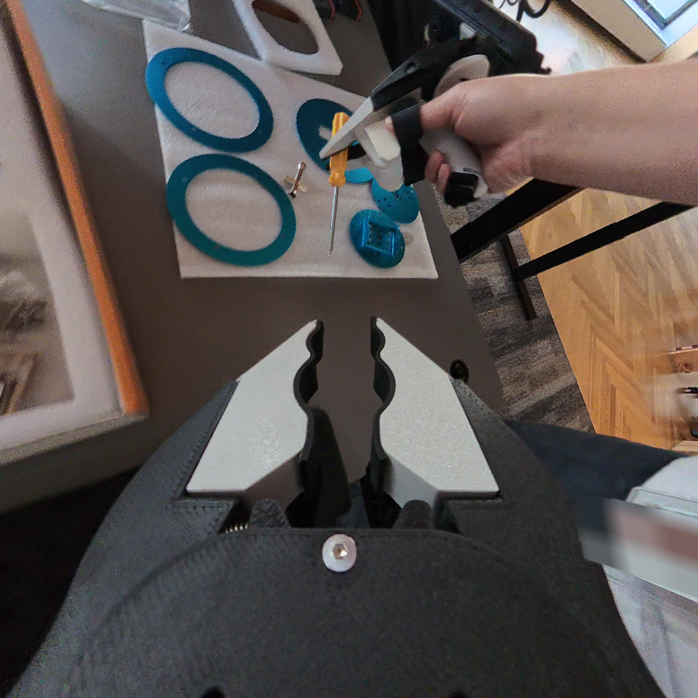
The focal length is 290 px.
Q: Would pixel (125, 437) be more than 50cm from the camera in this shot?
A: nope
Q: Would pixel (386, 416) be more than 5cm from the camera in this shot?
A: yep
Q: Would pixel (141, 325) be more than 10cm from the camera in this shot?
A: yep
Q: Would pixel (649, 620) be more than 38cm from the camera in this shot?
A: nope
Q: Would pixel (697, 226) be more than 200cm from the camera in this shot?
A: yep
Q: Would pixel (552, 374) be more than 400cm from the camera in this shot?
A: nope
